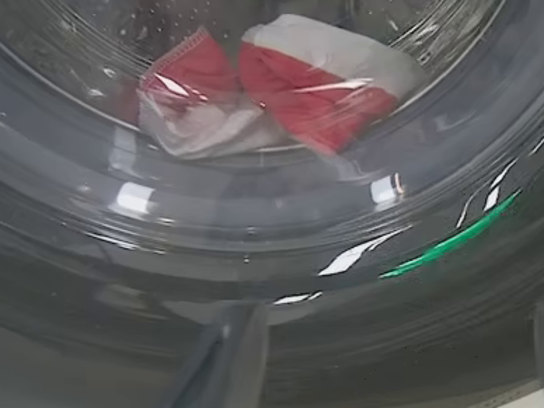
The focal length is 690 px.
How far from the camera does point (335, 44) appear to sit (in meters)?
0.37

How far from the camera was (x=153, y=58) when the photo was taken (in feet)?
1.22

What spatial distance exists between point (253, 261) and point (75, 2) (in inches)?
5.93

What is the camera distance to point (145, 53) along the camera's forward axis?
37.0cm

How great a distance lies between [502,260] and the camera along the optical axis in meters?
0.29

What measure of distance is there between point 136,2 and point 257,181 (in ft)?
0.34

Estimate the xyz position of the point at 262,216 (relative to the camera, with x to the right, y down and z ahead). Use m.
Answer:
(-0.003, 0.007, 0.340)

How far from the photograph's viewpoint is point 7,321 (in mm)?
308

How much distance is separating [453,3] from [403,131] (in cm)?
6.8

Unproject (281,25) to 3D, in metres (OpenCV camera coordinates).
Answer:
(0.007, -0.092, 0.371)

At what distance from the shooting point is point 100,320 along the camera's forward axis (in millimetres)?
315

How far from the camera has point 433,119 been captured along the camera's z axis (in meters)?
0.34

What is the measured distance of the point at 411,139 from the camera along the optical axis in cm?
34.1

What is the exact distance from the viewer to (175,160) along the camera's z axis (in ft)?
1.24

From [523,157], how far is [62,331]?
0.702ft

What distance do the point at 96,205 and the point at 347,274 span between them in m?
0.12

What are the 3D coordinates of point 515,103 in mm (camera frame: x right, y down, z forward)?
(111, -46, 303)

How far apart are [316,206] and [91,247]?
10.3cm
